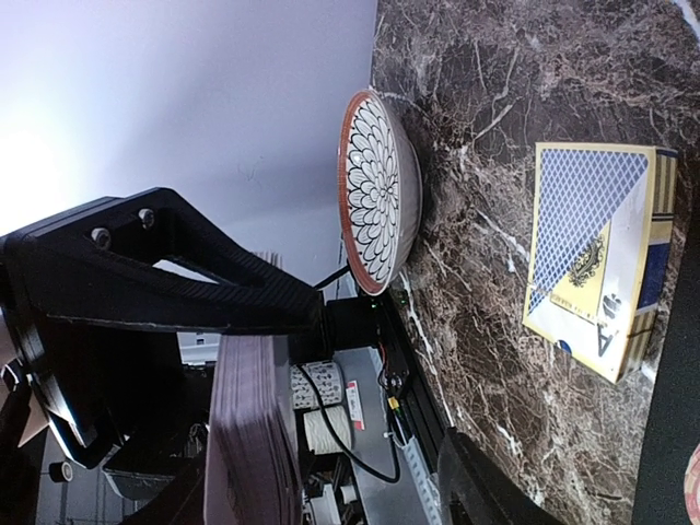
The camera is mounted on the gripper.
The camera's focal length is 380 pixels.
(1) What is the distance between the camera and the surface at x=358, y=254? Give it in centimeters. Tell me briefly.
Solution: Looking through the camera, the surface at x=358, y=254 is about 43.9 centimeters away.
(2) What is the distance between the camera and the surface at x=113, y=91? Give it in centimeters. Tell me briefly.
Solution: Looking through the camera, the surface at x=113, y=91 is about 38.2 centimeters away.
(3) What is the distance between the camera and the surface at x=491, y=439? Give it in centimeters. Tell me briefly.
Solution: Looking through the camera, the surface at x=491, y=439 is about 23.5 centimeters away.
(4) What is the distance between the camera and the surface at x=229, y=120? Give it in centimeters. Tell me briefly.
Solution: Looking through the camera, the surface at x=229, y=120 is about 45.2 centimeters away.
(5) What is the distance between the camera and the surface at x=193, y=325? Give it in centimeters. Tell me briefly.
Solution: Looking through the camera, the surface at x=193, y=325 is about 8.5 centimeters away.
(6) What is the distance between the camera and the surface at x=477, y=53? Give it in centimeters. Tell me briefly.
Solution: Looking through the camera, the surface at x=477, y=53 is about 20.8 centimeters away.
